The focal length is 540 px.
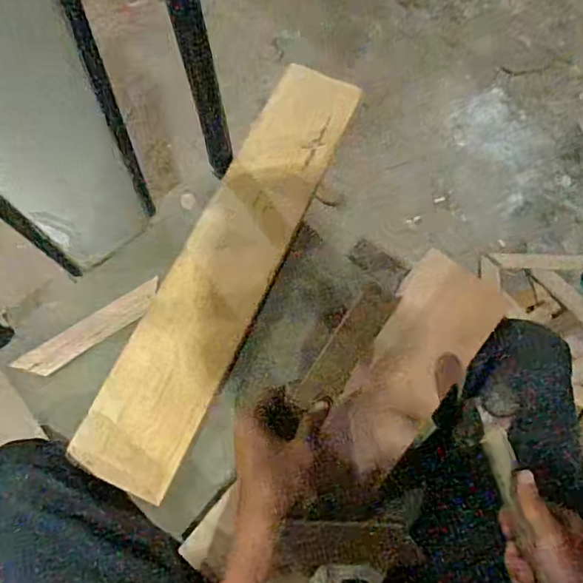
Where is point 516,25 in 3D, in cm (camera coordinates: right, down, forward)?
(57.7, -68.1, 137.3)

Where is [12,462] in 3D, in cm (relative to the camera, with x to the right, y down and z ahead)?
(-25.4, 15.6, 48.8)

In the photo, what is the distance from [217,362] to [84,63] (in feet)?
1.021

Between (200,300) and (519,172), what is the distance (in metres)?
0.908

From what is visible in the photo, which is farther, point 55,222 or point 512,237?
point 512,237

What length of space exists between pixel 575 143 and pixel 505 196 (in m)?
0.246

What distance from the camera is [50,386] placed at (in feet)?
1.868

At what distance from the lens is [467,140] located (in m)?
1.255

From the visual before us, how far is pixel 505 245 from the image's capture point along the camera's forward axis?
109.5 centimetres

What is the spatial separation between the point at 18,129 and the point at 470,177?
3.310 ft

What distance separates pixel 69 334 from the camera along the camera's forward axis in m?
0.593

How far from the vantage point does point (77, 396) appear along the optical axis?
22.53 inches

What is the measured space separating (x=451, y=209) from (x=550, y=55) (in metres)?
0.545

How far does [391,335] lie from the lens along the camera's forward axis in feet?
1.908

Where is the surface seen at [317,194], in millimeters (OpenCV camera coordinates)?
(32, -117, 649)

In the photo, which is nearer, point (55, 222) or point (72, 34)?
point (72, 34)

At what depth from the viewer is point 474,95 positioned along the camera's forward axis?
131.1 cm

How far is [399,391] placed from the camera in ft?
1.840

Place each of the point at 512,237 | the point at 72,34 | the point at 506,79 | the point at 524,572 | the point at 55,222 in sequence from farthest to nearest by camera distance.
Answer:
the point at 506,79 > the point at 512,237 > the point at 55,222 > the point at 72,34 > the point at 524,572

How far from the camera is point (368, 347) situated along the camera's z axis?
22.78 inches

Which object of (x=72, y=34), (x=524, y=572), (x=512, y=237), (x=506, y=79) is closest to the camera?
(x=524, y=572)

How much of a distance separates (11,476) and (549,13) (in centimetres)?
152.4

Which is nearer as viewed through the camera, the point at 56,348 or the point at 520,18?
the point at 56,348
